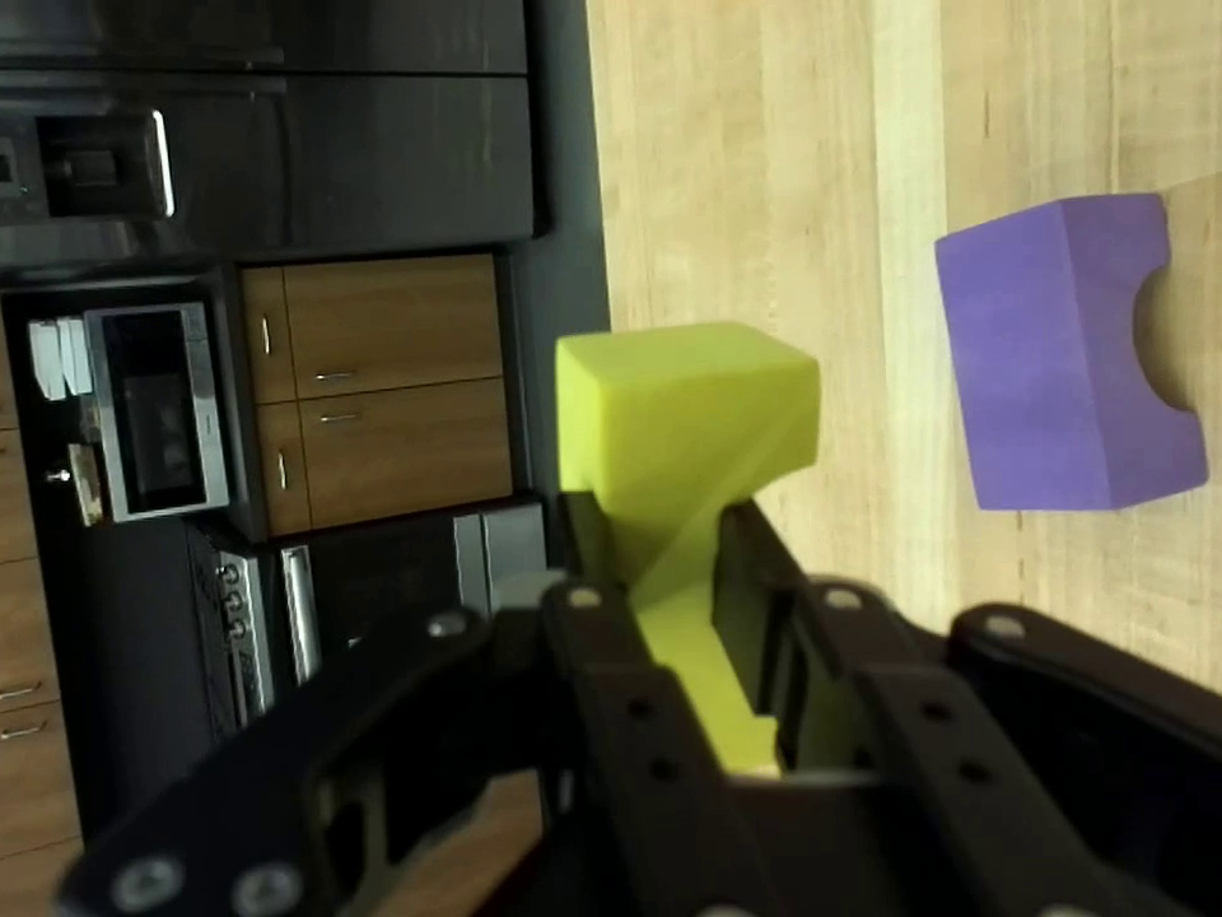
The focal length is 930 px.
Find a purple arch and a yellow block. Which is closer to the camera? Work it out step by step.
Purple arch: at (1053, 368), depth ≈ 23.3 cm
Yellow block: at (682, 415), depth ≈ 15.2 cm
Depths: 15.2 < 23.3
Answer: yellow block
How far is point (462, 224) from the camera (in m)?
2.461
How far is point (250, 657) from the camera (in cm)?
239.3
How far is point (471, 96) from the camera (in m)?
2.407
